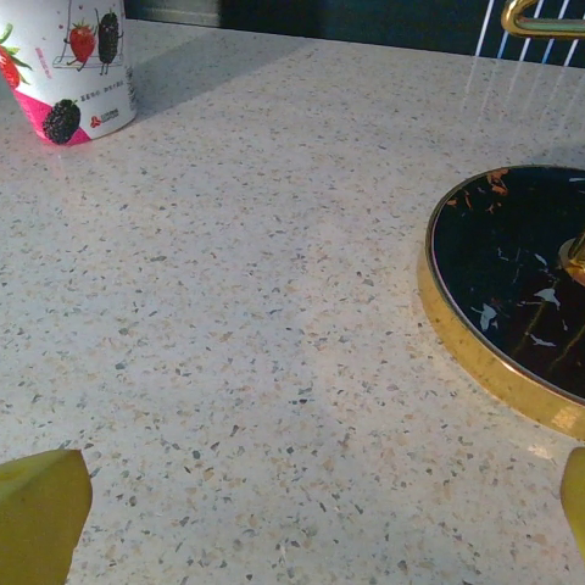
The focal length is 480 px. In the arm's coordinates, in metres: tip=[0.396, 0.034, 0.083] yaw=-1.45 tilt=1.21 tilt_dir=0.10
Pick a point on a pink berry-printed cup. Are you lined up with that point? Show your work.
Pink berry-printed cup: pixel (54, 67)
Spot straight below the gripper: (310, 569)
Error right in the image ≈ -0.142 m
Error up in the image ≈ 0.223 m
Image right, in the arm's axes = (cos(yaw), sin(yaw)) = (cos(-1.45), sin(-1.45)) = (0.121, -0.993)
Image up, in the arm's axes = (-sin(yaw), cos(yaw)) = (0.993, 0.121)
Move = error right × image right + error up × image up = -0.142 × (0.121, -0.993) + 0.223 × (0.993, 0.121) = (0.204, 0.168) m
Target = tip + move = (0.396, 0.034) + (0.204, 0.168) = (0.600, 0.202) m
Distance to move = √(0.204² + 0.168²) = 0.264 m
Lined up (within 0.02 m)? 0.264 ≥ 0.02, so no
